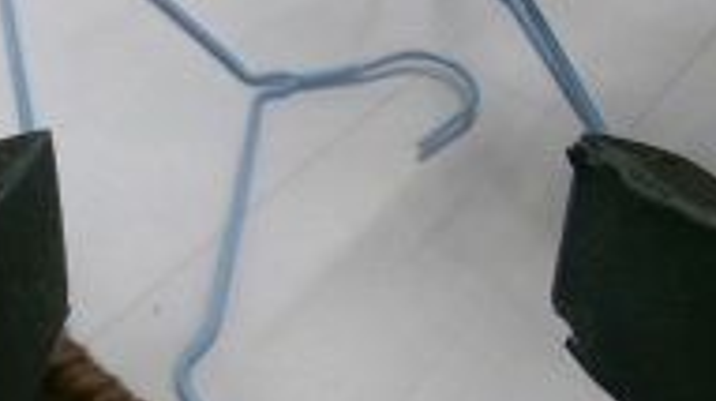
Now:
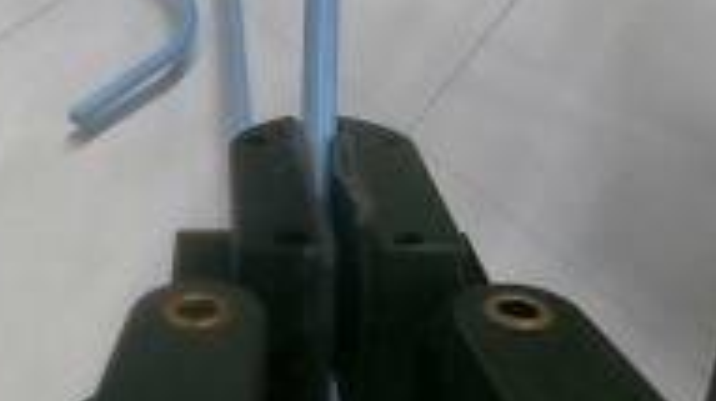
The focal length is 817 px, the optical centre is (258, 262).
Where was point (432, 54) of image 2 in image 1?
[627, 104]
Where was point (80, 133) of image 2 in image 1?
[423, 154]
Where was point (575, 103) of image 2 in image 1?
out of view
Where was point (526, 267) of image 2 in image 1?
hidden
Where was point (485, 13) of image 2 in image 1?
[663, 77]
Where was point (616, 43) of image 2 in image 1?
out of view
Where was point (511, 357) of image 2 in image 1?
on the gripper
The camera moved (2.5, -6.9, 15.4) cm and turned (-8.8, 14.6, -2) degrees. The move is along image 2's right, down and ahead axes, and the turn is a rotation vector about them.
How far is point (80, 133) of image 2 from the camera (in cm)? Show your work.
Match in image 1: (423, 154)
Lens distortion: small
With the camera's turn undone = (423, 154) rotated by (8.8, -14.6, 2) degrees = (220, 28)
Disparity in x = 220 - 80 = 140 px
Pixels from centre = 220 - 258 = -38 px
Depth = (focal length * move right - pixels from centre * move ahead) / disparity = (817 * 2.5 - (-38) * 15.4) / 140 = (2042.5 - (-585.2)) / 140 = 2627.7 / 140 = 18.8 cm
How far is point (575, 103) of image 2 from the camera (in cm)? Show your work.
Match in image 1: out of view, so can't triangulate
Estimated depth ≈ 26.4 cm
